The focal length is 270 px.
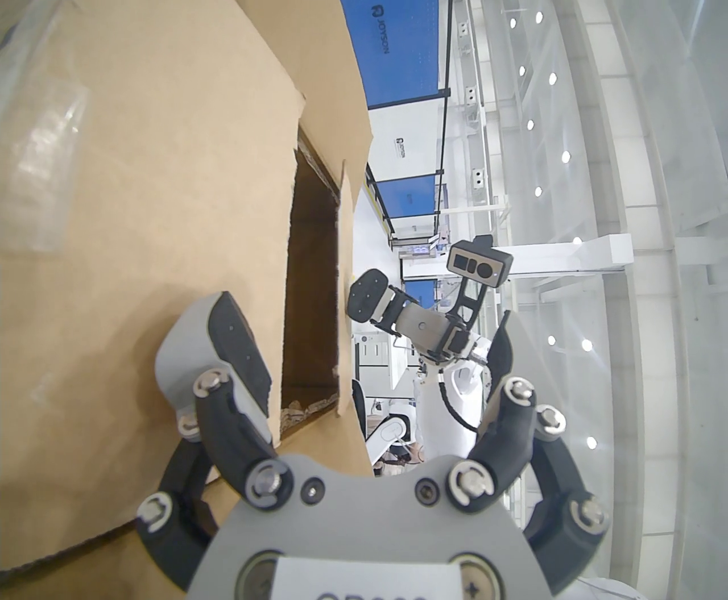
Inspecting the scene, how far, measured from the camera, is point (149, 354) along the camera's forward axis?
9.4 cm

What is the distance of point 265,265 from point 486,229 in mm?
6135

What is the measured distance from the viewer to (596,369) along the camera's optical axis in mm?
4418

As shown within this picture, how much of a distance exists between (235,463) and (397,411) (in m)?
2.032

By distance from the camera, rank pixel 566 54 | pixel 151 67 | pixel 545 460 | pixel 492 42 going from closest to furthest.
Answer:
pixel 545 460, pixel 151 67, pixel 566 54, pixel 492 42

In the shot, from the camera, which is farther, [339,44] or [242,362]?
[339,44]

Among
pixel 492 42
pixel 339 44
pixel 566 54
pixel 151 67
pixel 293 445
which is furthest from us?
pixel 492 42

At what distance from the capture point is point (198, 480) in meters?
0.074

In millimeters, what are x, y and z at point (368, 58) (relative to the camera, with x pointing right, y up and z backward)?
(-30, 2005, -2169)

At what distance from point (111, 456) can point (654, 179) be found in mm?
5492

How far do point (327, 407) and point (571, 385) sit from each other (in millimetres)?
5992

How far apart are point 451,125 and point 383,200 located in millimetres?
2607

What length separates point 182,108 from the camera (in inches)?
4.19

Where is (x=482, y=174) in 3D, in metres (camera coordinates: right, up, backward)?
(2.236, 2.550, -5.468)

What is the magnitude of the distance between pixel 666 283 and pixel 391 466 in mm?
4481

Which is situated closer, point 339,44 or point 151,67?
point 151,67

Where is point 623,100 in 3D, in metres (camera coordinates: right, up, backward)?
(3.634, 2.899, -3.540)

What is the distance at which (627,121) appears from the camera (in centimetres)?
353.9

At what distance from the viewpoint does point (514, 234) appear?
207.79 inches

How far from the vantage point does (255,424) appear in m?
0.077

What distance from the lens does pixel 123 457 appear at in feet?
0.272

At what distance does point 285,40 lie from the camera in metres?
0.172

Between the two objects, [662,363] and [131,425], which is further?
[662,363]
